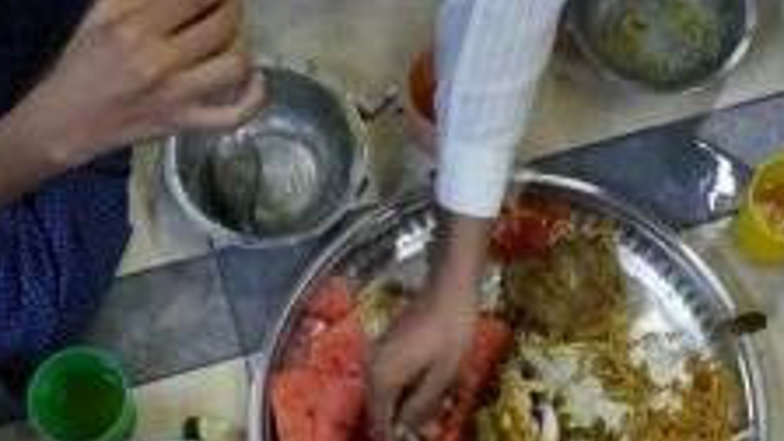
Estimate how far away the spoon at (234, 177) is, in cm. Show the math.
Opposite edges: (227, 134), (252, 235)
Physical size parallel to the image plane ≈ 15.3 cm
Size in pixels = √((252 − 227)² + (235 − 134)²) = 104 px
Focal length ≈ 1480 px
Distance from the camera = focal length × physical size ÷ size in pixels = 1480 × 15.3 ÷ 104 = 217.7 cm
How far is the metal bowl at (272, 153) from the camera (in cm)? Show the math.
Opposite edges: (194, 225), (350, 98)
Physical size parallel to the image plane ≈ 29.4 cm
Size in pixels = √((350 − 194)² + (225 − 98)²) = 201 px
Distance from the camera = focal length × physical size ÷ size in pixels = 1480 × 29.4 ÷ 201 = 216.5 cm
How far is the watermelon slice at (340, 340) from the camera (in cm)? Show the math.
Opposite edges: (351, 311), (351, 375)
Physical size parallel to the image plane ≈ 9.0 cm
Size in pixels = 375 − 311 = 64 px
Distance from the camera = focal length × physical size ÷ size in pixels = 1480 × 9.0 ÷ 64 = 208.1 cm
